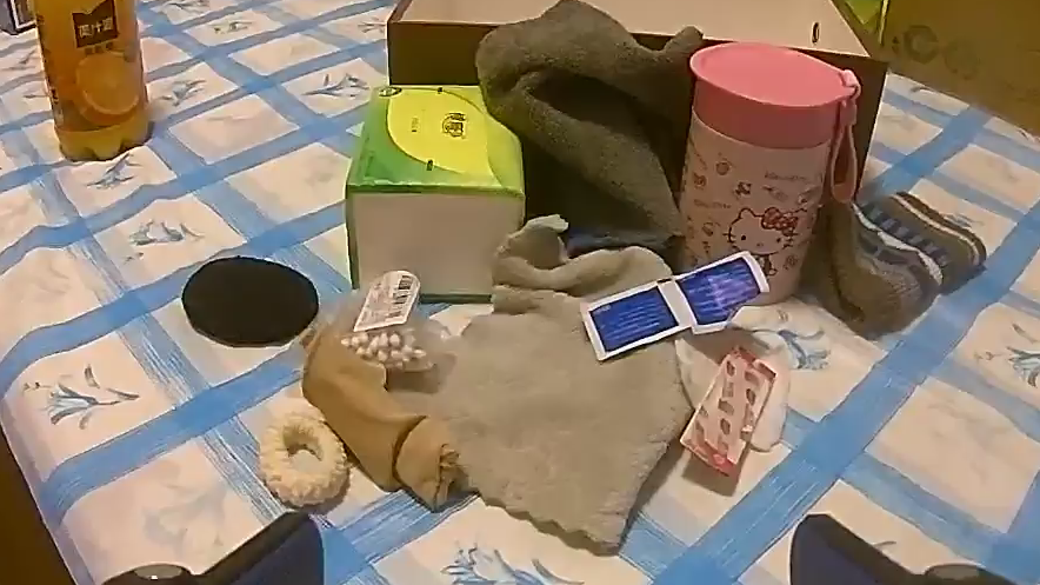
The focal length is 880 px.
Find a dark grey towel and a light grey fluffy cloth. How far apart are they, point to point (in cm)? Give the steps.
Dark grey towel: pixel (597, 107), depth ≈ 51.8 cm
Light grey fluffy cloth: pixel (558, 437), depth ≈ 41.6 cm
Gap across the image ≈ 18.4 cm
Depth gap = 51.8 − 41.6 = 10.2 cm
Total distance = √(gap across the image² + depth gap²) = √(18.4² + 10.2²) = 21.0 cm
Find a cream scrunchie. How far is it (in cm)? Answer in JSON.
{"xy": [302, 458], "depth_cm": 41.4}
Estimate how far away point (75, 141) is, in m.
0.64
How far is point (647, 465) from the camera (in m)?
0.40
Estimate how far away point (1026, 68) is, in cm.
72.5
